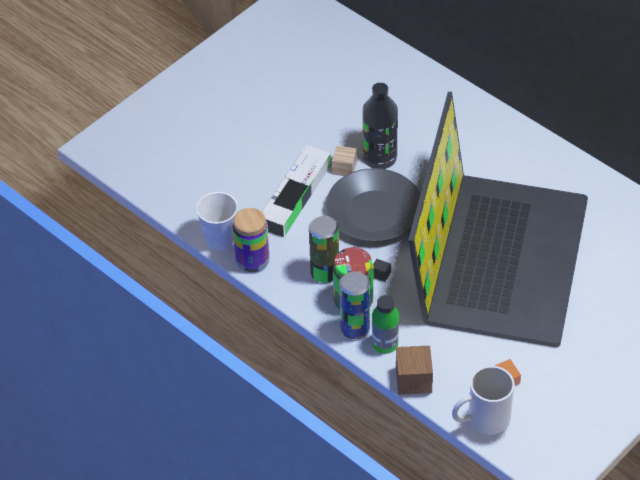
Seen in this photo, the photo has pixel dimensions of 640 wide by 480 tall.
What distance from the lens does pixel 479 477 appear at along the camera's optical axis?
12.749 feet

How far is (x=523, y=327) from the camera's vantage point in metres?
3.217

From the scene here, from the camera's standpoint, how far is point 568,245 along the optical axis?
10.941 ft

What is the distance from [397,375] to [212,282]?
1181 millimetres

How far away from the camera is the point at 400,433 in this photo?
3.962 m

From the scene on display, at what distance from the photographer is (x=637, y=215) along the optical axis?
339.3cm

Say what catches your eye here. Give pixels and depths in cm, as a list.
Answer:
- can (354, 305): 314.3 cm
- jar (251, 240): 325.0 cm

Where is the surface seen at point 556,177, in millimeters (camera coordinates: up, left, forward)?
(119, -448, 3458)

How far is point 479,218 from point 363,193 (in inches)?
8.90

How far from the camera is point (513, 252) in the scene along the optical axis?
332.6 centimetres

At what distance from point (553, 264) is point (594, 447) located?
39.0 centimetres

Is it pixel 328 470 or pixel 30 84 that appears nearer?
pixel 328 470

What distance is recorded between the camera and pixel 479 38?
3519 mm

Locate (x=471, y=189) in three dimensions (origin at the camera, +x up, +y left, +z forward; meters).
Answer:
(0.095, -0.285, 3.428)

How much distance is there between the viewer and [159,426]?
294.9 centimetres

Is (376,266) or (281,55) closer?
(376,266)

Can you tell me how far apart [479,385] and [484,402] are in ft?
0.238

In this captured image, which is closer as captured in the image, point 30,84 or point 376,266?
point 376,266
